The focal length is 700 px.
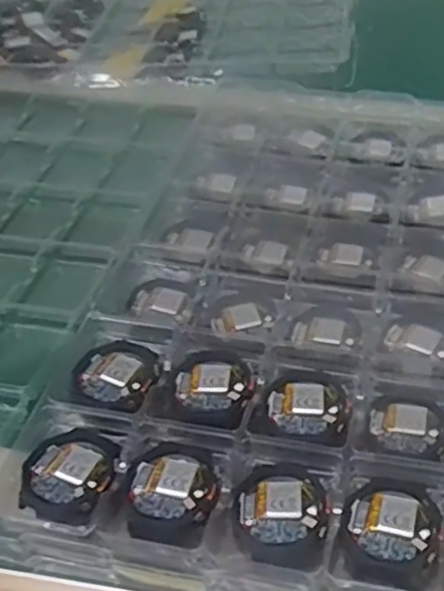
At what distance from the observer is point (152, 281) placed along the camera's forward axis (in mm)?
501

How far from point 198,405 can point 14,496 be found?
10.9 cm

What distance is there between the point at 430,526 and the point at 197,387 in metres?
0.154

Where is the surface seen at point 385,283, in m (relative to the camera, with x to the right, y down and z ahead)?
(0.110, -0.008, 0.467)

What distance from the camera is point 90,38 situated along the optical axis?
2.687ft

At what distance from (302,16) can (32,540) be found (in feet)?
2.115

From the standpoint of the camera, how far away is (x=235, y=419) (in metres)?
0.390

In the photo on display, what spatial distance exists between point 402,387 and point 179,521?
15.5 cm

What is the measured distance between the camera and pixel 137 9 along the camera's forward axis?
0.852 metres

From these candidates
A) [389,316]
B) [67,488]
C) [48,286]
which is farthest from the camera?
[48,286]

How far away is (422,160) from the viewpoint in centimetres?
57.0

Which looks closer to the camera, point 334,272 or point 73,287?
point 334,272

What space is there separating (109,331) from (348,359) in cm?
15.4

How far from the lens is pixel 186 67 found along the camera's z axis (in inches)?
29.35

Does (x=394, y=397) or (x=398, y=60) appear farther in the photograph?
(x=398, y=60)

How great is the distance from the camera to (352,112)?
0.612 m

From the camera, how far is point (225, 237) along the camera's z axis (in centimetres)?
52.5

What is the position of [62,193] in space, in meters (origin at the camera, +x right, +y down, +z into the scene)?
(-0.138, -0.089, 0.639)

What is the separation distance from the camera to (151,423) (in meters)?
0.400

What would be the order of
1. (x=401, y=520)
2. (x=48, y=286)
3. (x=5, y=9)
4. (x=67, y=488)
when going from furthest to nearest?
(x=5, y=9)
(x=48, y=286)
(x=67, y=488)
(x=401, y=520)

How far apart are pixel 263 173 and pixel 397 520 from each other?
1.069ft

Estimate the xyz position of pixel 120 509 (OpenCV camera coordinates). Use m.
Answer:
(-0.053, 0.112, 0.366)

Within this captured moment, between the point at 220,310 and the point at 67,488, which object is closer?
the point at 67,488
